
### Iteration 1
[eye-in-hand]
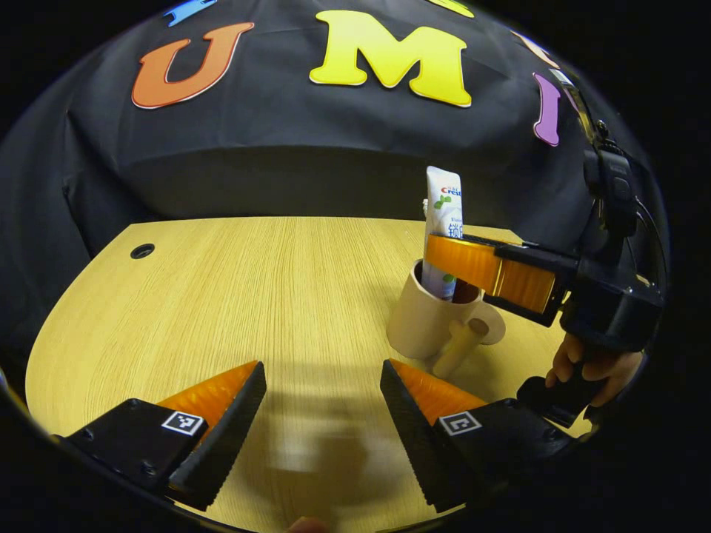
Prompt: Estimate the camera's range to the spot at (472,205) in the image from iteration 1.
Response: About 53.3cm

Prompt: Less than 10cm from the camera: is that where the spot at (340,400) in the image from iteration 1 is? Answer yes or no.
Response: No


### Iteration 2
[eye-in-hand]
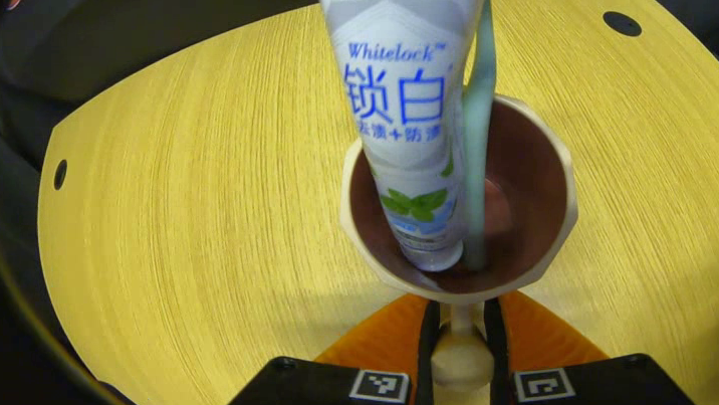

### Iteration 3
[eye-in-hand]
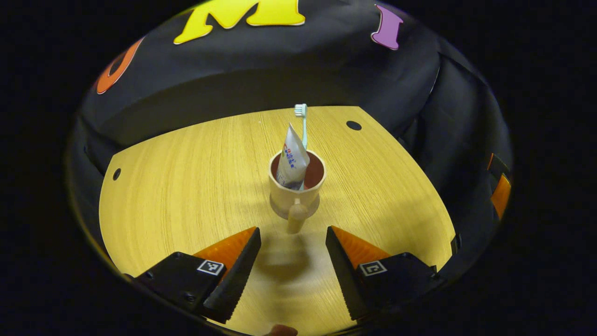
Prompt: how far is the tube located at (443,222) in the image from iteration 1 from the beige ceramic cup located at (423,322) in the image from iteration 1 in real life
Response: About 10.6cm

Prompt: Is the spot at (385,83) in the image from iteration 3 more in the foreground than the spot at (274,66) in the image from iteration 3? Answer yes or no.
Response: No

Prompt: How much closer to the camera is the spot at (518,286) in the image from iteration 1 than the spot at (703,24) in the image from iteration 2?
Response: 13.6cm

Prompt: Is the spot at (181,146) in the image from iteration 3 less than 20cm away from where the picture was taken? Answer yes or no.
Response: No

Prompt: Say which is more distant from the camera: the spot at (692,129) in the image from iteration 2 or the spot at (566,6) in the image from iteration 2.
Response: The spot at (566,6) in the image from iteration 2

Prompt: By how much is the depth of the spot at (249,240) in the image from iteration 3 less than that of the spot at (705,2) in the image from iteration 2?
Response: 9.6cm

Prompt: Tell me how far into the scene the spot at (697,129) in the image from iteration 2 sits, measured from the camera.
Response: About 17.2cm

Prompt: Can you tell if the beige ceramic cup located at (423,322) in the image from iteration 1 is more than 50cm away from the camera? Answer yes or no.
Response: No

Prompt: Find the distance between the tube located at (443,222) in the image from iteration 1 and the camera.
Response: About 19.1cm

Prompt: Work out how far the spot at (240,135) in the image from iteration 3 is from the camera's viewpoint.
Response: About 34.4cm

